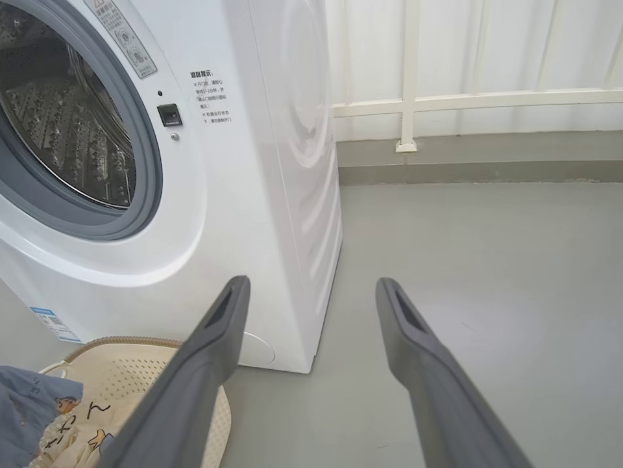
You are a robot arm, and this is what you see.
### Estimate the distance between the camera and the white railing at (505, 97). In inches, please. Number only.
36.2

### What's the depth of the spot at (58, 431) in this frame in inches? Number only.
17.4

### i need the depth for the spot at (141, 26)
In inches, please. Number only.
10.5

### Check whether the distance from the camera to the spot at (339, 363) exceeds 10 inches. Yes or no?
Yes

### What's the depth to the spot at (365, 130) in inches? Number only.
44.9

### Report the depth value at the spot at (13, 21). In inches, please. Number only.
15.7

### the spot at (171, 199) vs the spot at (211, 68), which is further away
spot at (171, 199)

